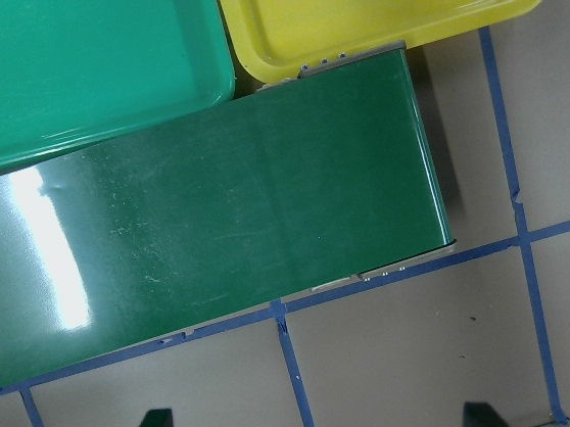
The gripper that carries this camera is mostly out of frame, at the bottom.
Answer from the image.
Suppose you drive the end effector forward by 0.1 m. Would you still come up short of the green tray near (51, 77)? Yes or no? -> Yes
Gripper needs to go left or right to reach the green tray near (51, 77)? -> Left
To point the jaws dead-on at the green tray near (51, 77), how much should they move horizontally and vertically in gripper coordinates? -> Left 0.203 m, up 0.171 m
